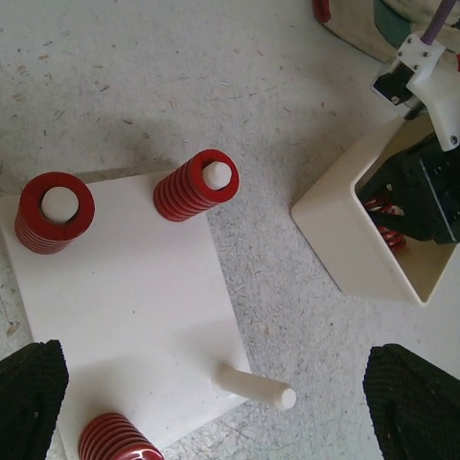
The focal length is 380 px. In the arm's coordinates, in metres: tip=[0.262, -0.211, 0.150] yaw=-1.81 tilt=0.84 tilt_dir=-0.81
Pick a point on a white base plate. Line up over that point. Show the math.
White base plate: pixel (132, 299)
Where the gripper would land: (99, 343)
Error right in the picture ≈ 0.018 m
Error up in the picture ≈ 0.024 m
Picture right, in the arm's axes = (cos(yaw), sin(yaw)) = (cos(-1.81), sin(-1.81)) = (-0.237, -0.972)
Picture up, in the arm's axes = (-sin(yaw), cos(yaw)) = (0.972, -0.237)
Move = error right × picture right + error up × picture up = 0.018 × (-0.237, -0.972) + 0.024 × (0.972, -0.237) = (0.019, -0.023) m
Target = tip + move = (0.262, -0.211) + (0.019, -0.023) = (0.281, -0.234) m
Distance to move = √(0.019² + (-0.023)²) = 0.030 m
Lined up to begin with (within 0.02 m)? 0.030 ≥ 0.02, so no
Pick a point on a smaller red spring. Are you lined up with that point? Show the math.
Smaller red spring: pixel (379, 203)
Where the gripper would land: (99, 343)
Error right in the picture ≈ 0.196 m
Error up in the picture ≈ 0.099 m
Picture right, in the arm's axes = (cos(yaw), sin(yaw)) = (cos(-1.81), sin(-1.81)) = (-0.237, -0.972)
Picture up, in the arm's axes = (-sin(yaw), cos(yaw)) = (0.972, -0.237)
Move = error right × picture right + error up × picture up = 0.196 × (-0.237, -0.972) + 0.099 × (0.972, -0.237) = (0.050, -0.214) m
Target = tip + move = (0.262, -0.211) + (0.050, -0.214) = (0.312, -0.425) m
Distance to move = √(0.050² + (-0.214)²) = 0.220 m
Lined up (within 0.02 m)? 0.220 ≥ 0.02, so no
